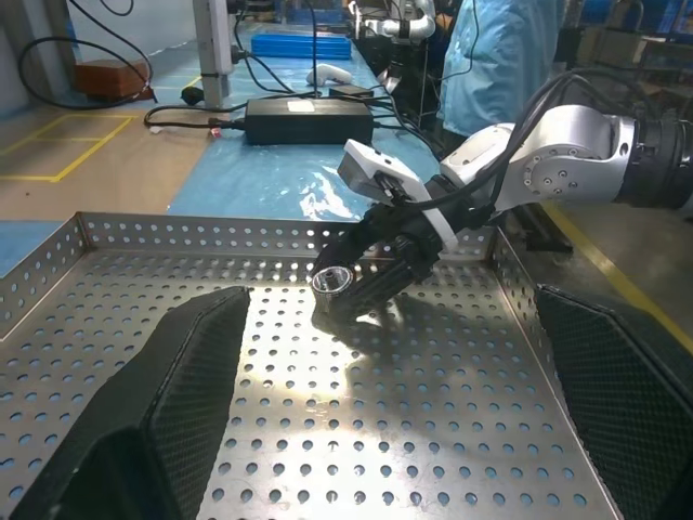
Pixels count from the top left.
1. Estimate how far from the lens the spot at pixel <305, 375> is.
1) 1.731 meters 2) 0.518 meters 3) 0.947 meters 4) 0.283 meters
4) 0.283 meters
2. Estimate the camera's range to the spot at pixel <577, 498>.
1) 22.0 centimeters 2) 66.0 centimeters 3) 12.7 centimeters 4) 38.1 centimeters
1) 22.0 centimeters
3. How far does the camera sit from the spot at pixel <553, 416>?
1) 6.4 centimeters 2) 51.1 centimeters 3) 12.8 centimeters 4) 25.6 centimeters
4) 25.6 centimeters
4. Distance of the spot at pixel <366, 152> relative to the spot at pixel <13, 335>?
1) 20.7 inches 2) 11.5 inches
2) 11.5 inches
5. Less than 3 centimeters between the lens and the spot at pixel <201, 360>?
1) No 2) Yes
1) No
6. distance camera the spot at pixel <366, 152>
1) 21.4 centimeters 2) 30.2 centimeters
2) 30.2 centimeters
